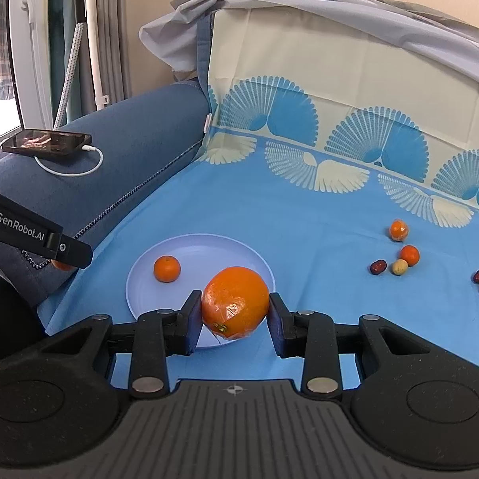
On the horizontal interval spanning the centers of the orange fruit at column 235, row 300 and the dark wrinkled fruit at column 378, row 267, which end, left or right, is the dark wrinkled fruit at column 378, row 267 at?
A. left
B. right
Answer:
B
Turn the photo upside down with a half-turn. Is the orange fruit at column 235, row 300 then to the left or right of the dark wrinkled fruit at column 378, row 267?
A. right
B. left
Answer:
A
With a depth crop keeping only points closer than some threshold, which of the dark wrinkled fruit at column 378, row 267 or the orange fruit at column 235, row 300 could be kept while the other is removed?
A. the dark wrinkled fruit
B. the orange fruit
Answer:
B
